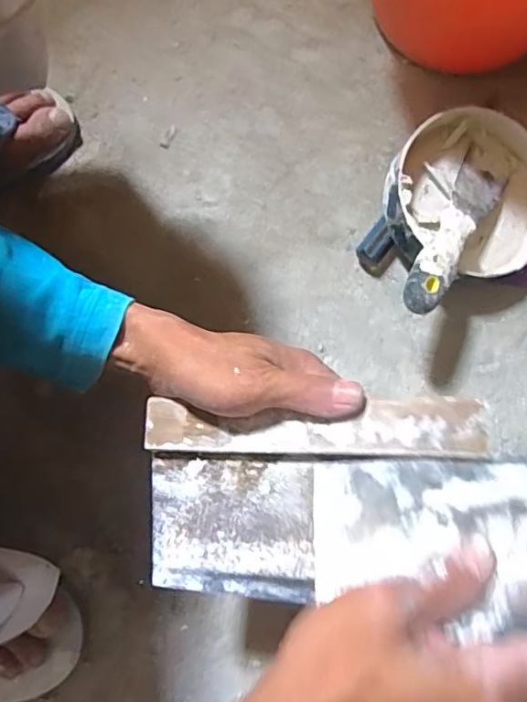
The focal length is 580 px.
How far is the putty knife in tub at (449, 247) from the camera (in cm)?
48.2
